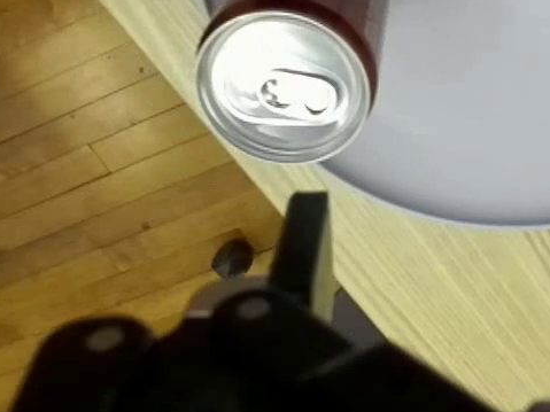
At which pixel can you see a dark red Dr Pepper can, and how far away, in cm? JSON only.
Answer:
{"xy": [294, 32], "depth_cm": 24.3}

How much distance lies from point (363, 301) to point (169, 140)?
35.04 inches

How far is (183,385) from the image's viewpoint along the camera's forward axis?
4.30 inches

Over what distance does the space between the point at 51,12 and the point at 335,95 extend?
103.2 centimetres

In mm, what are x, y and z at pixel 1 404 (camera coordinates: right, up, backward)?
(-511, -373, -1743)

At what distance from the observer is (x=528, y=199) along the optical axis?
383mm

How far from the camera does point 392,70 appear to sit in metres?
0.360

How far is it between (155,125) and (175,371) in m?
1.200

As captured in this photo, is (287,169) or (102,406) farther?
(287,169)

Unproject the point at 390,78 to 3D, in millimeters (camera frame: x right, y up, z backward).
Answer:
(51, 56, -363)

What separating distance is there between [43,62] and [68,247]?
0.346 meters

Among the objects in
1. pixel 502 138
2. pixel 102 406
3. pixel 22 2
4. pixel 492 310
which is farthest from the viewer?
pixel 22 2

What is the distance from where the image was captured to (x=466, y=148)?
1.236 ft

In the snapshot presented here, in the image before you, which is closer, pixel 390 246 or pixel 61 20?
pixel 390 246

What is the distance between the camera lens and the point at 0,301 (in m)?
1.570

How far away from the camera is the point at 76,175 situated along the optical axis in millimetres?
1372

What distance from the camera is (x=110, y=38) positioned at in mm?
1214

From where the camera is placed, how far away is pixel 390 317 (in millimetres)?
456
